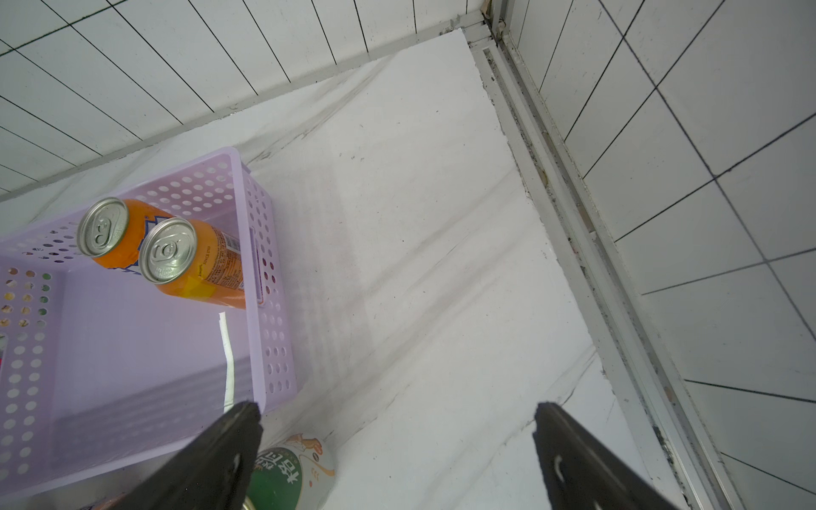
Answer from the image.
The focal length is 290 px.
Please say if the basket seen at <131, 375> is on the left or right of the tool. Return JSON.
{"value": "left"}
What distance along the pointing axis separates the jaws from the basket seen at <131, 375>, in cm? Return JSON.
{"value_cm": 17.5}
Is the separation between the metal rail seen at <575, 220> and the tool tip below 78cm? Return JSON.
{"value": true}
